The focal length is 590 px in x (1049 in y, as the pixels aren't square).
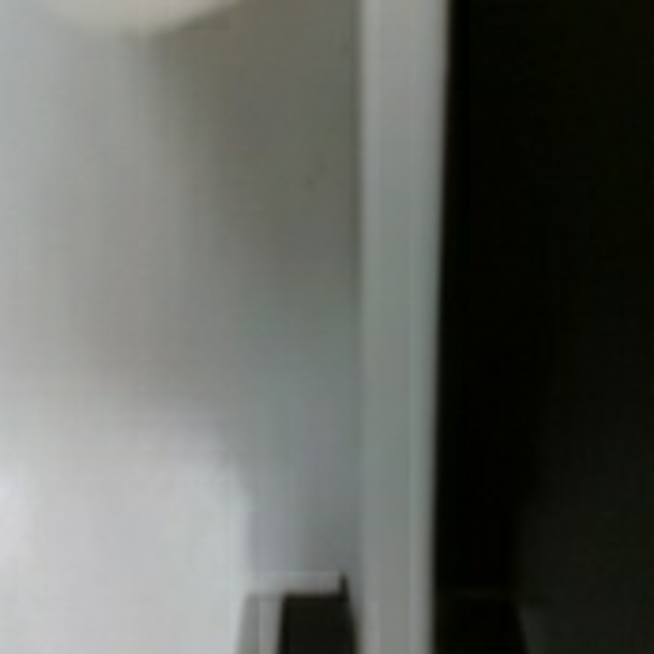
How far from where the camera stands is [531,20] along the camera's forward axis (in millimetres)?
76

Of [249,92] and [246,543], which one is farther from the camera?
[246,543]

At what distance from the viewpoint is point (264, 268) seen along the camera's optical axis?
3.04 inches

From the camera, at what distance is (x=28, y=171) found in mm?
80

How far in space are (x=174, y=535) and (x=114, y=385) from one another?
1.5 centimetres

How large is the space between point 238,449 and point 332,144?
31 mm

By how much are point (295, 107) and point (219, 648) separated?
0.165 feet

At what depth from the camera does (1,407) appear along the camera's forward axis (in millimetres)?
87

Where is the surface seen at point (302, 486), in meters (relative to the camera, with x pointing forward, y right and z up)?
(0.082, -0.003, -0.012)

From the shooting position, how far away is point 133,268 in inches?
3.23

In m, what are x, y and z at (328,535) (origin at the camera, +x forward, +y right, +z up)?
(0.078, 0.000, -0.015)

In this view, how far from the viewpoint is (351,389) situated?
72 millimetres

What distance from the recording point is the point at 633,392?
85 mm

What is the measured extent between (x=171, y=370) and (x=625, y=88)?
6.5 cm

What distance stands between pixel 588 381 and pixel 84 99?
7.2cm

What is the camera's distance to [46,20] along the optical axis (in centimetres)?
7.1

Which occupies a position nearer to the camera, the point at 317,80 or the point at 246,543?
the point at 317,80

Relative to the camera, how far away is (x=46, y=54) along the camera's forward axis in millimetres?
74

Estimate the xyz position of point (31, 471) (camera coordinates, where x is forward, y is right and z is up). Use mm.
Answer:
(89, -43, -12)
